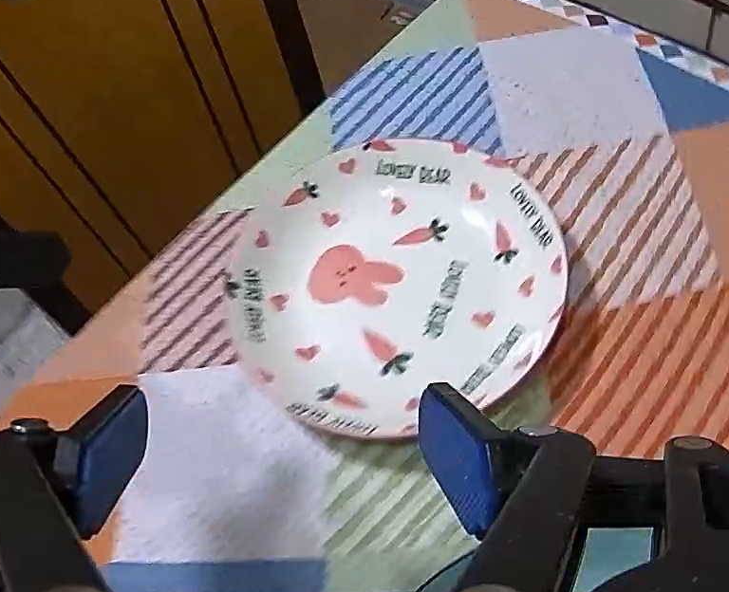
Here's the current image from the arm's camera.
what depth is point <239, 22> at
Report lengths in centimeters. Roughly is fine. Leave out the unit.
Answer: 63
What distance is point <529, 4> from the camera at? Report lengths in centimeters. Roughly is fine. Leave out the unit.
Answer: 55
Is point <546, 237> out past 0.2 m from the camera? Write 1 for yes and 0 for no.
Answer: 1
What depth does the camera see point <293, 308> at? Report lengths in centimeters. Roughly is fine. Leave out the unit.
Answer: 43
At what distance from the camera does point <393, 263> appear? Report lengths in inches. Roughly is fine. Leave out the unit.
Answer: 17
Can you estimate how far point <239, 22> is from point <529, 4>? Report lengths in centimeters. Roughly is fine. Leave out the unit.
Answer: 27
